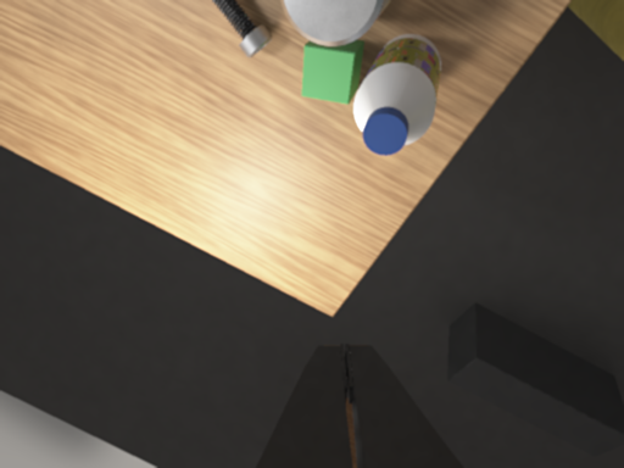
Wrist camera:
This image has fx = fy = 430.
[INFO] camera depth of the bottle at (399, 94): 11.8 in
[INFO] depth of the bolt at (244, 27): 16.0 in
[INFO] camera-nearest of the block at (332, 71) and the surface at (422, 328): The block at (332, 71)
[INFO] depth gap the surface at (608, 89) vs the surface at (334, 83): 31.8 in
